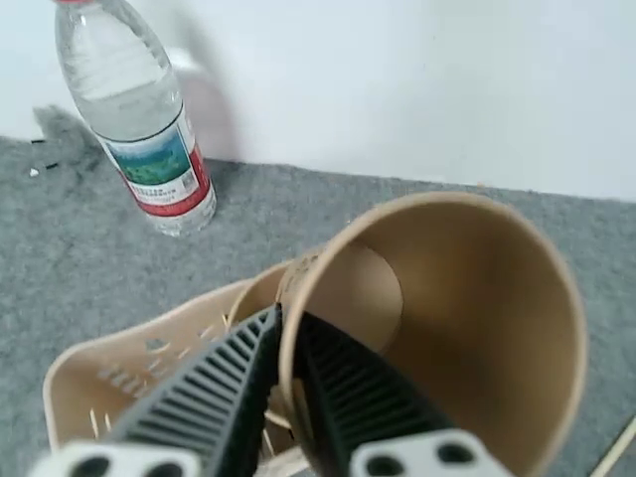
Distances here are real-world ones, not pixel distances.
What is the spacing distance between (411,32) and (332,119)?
92 mm

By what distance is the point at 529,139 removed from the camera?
1.114ft

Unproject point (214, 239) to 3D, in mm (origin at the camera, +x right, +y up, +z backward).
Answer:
(-78, -5, -375)

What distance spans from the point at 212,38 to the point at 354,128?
0.123 meters

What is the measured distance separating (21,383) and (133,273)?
10.8 centimetres

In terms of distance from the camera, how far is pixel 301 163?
40.3 centimetres

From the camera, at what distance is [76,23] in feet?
0.808

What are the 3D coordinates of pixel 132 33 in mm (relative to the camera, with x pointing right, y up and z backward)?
(-100, 115, -259)

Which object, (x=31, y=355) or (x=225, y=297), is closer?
(x=225, y=297)

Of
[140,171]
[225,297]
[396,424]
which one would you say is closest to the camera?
[396,424]

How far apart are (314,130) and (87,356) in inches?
9.30

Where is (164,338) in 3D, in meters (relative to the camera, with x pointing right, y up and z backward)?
(-0.070, -0.051, -0.221)

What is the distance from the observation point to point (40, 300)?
357mm

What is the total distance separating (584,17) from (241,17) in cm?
20.3

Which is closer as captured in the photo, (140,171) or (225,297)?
(225,297)

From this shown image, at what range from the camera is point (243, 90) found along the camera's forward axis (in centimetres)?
34.2

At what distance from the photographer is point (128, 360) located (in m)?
0.222

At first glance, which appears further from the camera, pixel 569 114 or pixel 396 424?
pixel 569 114

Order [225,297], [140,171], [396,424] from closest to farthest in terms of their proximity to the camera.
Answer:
[396,424] → [225,297] → [140,171]

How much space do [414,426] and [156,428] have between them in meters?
0.047

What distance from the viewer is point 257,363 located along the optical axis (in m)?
0.102

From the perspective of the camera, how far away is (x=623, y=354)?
314 millimetres

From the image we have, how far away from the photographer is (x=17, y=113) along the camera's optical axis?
39.6 centimetres
